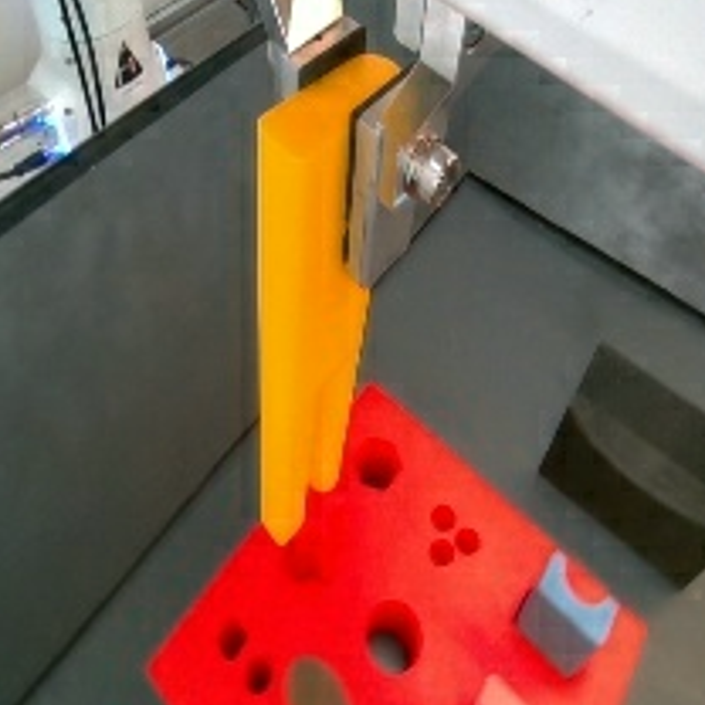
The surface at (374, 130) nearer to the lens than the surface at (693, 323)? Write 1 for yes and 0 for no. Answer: 1
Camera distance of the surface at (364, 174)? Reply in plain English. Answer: Along the camera's viewing axis, the surface at (364, 174) is 12.4 centimetres out.
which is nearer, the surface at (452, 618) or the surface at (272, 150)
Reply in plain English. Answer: Between the surface at (452, 618) and the surface at (272, 150), the one closer to the camera is the surface at (272, 150).
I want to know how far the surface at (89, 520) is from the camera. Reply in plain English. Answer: The distance from the camera to the surface at (89, 520) is 38.8 centimetres.
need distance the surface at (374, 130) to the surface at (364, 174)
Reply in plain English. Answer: The real-world distance between the surface at (374, 130) and the surface at (364, 174) is approximately 1.0 centimetres.
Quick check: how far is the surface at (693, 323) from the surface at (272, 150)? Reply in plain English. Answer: The actual distance between the surface at (693, 323) and the surface at (272, 150) is close to 57.2 centimetres.
